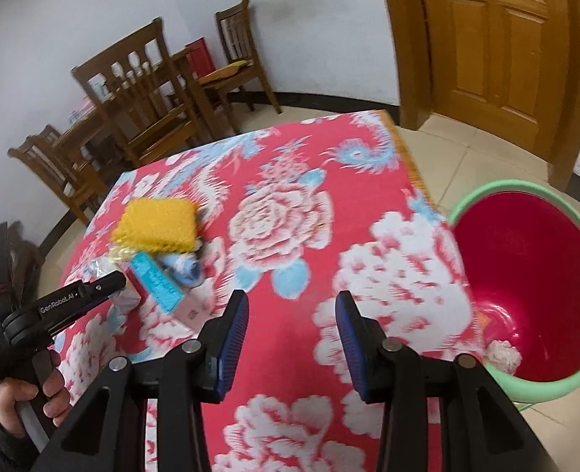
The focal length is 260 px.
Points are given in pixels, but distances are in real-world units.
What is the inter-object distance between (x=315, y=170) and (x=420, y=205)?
0.431 feet

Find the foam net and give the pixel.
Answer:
(155, 224)

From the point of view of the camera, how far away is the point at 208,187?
0.341 metres

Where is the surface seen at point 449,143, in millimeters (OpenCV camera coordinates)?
(817, -468, 1072)

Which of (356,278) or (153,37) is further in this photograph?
(153,37)

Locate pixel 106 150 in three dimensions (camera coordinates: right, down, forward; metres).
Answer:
(-1.347, -0.616, 1.450)

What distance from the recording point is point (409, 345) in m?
0.150

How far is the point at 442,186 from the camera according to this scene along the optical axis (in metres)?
0.930

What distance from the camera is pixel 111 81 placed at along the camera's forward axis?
686 millimetres

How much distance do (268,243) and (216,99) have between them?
1529 mm

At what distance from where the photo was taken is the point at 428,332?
0.497ft

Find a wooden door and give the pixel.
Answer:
(500, 46)

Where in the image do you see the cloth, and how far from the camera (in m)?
(287,222), 0.257 m

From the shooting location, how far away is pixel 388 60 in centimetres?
101.3

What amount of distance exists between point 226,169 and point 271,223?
14.8 centimetres

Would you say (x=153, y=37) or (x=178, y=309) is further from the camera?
(x=153, y=37)

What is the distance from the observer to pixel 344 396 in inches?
5.63

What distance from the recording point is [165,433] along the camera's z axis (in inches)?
1.63

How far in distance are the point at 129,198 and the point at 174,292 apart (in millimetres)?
332

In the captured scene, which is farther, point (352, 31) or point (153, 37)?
point (352, 31)
